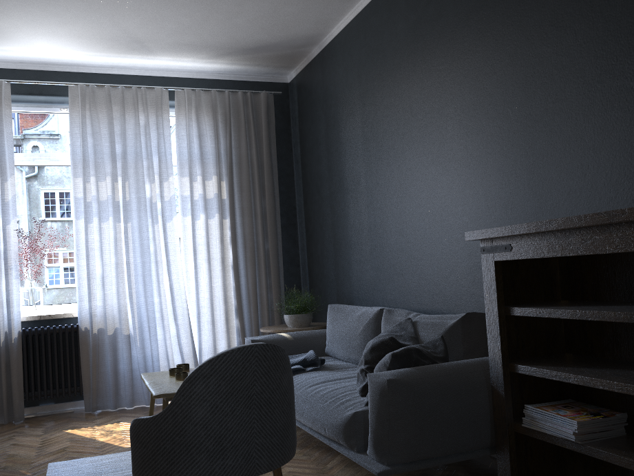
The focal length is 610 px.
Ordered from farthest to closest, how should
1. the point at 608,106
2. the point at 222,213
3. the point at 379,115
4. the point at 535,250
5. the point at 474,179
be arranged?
the point at 222,213, the point at 379,115, the point at 474,179, the point at 608,106, the point at 535,250

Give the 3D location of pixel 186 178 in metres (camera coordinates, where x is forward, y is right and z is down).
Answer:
(5.49, -1.18, -0.54)

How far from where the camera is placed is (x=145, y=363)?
521 cm

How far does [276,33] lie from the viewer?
499cm

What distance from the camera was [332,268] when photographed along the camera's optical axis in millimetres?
5265

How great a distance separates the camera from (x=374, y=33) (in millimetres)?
4365

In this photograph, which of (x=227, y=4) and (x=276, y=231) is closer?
(x=227, y=4)

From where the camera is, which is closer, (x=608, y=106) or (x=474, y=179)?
(x=608, y=106)

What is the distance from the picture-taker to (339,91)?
4962 millimetres

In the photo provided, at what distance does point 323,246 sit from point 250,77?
6.09 ft

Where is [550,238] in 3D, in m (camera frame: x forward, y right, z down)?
(2.22, 0.84, 0.00)

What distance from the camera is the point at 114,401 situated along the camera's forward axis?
5077mm

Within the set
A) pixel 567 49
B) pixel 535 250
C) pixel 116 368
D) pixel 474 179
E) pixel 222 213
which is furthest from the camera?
pixel 222 213

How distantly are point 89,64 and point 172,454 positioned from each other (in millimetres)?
4326

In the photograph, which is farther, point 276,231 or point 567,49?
point 276,231

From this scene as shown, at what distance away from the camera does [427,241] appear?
3808 mm

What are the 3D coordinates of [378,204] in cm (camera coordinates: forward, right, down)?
(441, 44, -24)

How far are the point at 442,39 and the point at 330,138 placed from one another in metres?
1.76

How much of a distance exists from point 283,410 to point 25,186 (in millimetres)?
4167

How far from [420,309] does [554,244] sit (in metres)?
1.77

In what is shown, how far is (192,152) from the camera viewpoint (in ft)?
18.0

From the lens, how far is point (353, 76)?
471 centimetres

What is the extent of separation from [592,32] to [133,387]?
14.1 feet
